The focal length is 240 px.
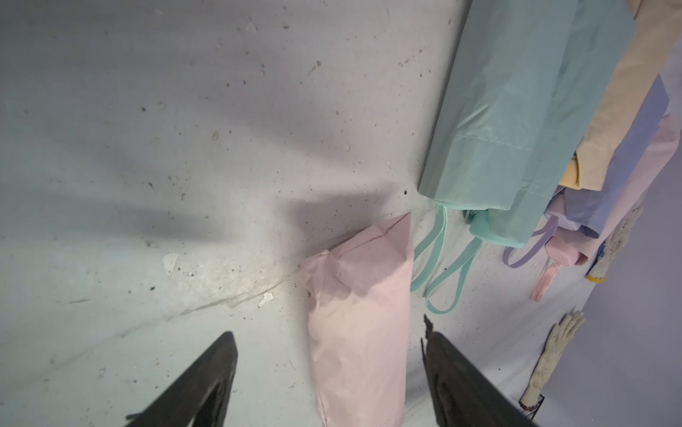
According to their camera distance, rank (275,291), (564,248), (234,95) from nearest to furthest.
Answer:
(234,95) < (275,291) < (564,248)

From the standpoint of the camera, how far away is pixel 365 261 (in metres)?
0.125

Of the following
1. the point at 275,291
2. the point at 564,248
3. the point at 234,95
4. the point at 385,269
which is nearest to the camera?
the point at 234,95

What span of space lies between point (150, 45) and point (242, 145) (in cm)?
4.6

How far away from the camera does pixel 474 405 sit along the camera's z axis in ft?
0.213

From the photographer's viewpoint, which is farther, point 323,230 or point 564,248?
point 564,248

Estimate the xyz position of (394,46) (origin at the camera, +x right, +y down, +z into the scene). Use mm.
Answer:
(33, -86, 134)

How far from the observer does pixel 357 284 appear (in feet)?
0.393

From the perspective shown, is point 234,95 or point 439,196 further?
point 439,196

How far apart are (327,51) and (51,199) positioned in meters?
0.128

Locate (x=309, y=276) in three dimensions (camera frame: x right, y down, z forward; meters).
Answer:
(-0.013, 0.030, 0.116)

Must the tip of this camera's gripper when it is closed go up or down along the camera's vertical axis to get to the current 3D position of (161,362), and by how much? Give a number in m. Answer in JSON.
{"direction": "down", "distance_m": 0.025}

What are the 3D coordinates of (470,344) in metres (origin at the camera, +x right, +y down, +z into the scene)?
(0.171, 0.159, 0.303)

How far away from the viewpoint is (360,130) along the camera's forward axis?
0.141 meters

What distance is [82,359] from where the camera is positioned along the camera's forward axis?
0.363ft

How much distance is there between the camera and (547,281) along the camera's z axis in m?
0.338

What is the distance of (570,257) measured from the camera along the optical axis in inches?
11.75

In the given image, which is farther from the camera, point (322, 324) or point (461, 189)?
point (461, 189)

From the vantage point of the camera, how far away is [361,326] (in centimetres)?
12.6

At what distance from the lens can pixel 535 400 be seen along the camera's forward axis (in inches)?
20.14

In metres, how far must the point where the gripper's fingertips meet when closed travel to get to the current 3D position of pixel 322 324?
0.028

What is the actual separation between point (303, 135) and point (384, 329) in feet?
0.365

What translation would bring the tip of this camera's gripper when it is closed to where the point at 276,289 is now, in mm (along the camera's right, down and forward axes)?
(-37, -5, 52)

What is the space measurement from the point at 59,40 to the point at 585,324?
0.868 meters

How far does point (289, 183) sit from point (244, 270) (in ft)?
0.170

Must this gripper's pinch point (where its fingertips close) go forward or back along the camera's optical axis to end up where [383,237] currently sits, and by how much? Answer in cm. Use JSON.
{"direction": "forward", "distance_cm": 4.2}

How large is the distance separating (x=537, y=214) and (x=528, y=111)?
0.083 metres
